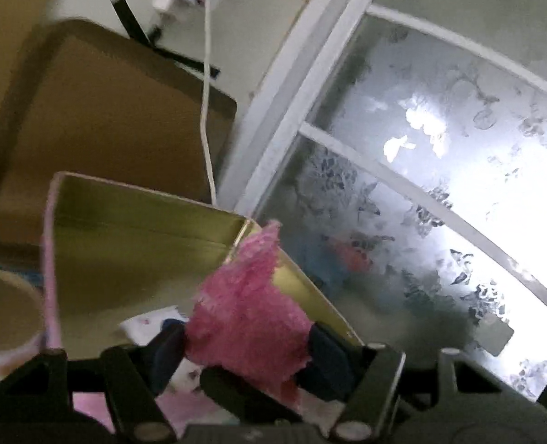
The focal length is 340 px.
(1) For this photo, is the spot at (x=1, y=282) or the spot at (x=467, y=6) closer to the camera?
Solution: spot at (x=1, y=282)
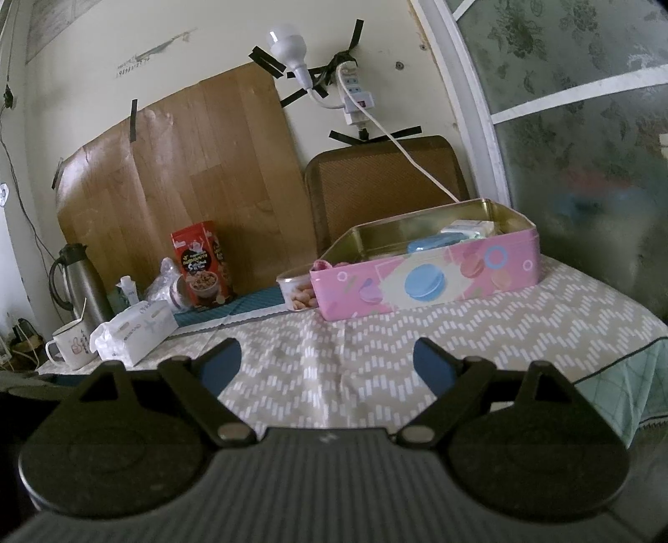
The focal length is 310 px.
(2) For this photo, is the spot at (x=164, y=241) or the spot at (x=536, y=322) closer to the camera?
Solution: spot at (x=536, y=322)
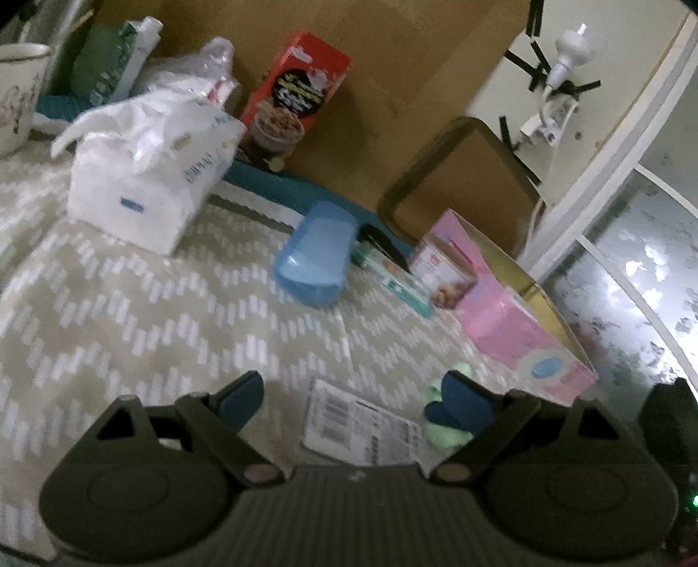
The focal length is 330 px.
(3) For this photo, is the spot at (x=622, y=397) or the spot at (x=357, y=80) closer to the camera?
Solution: spot at (x=357, y=80)
